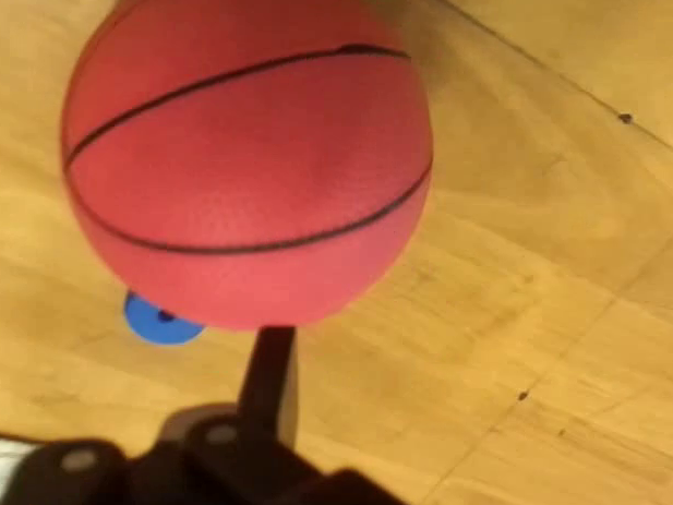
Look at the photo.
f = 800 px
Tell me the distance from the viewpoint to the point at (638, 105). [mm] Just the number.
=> 341
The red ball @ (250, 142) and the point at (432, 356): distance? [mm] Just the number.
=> 236
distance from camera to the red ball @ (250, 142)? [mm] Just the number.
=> 207
